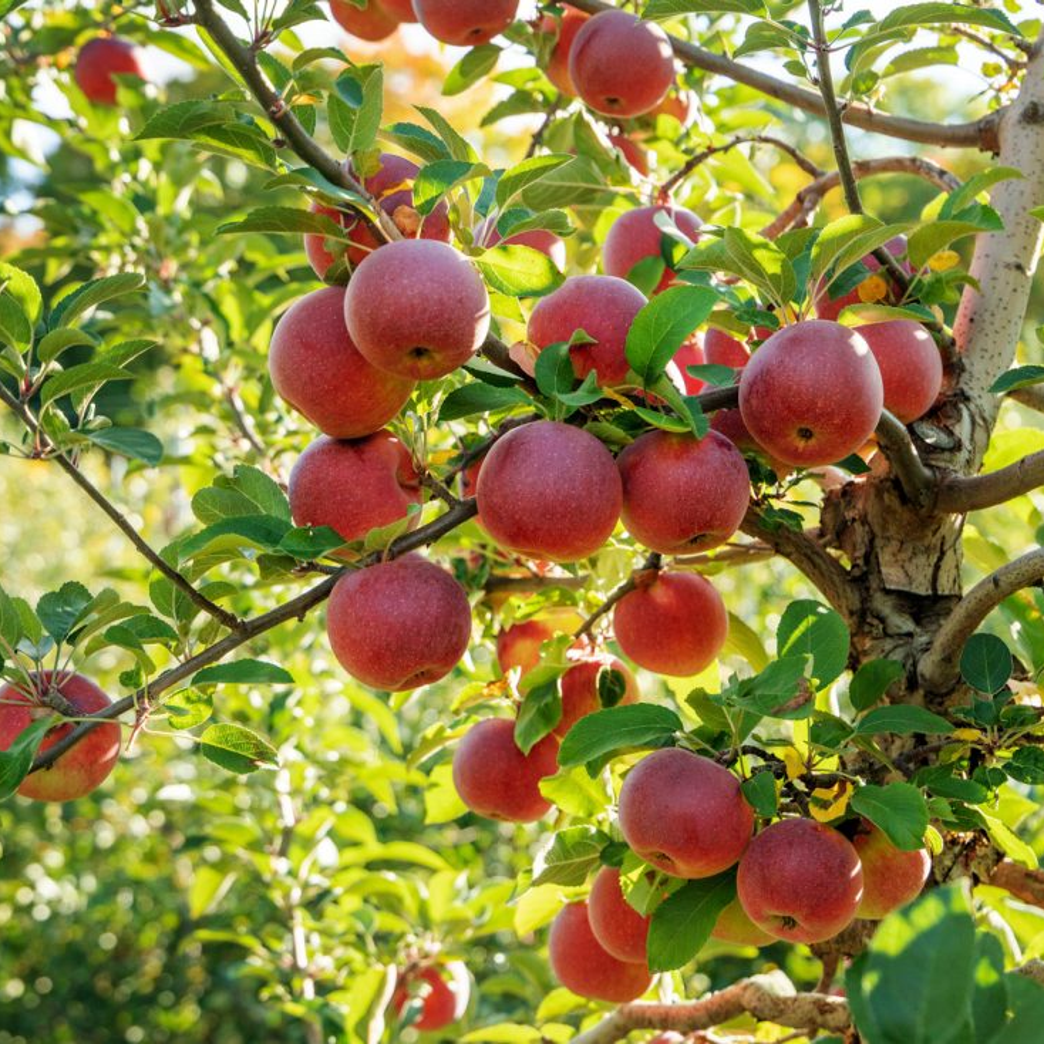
The ripe apple at x=330, y=370 has a depth from the camera of 42in.
Taking its longest dimension, the ripe apple at x=330, y=370 measures about 3in.
